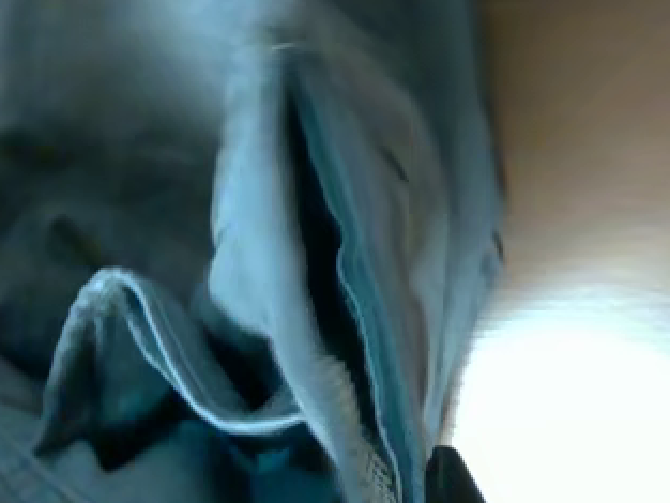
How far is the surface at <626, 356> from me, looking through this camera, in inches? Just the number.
10.2
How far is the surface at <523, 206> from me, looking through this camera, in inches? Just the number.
10.6
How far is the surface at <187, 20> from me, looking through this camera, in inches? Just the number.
12.2
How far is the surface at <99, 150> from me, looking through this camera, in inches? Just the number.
13.3
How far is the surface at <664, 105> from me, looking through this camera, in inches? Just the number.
9.4
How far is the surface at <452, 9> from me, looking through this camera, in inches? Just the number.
10.5
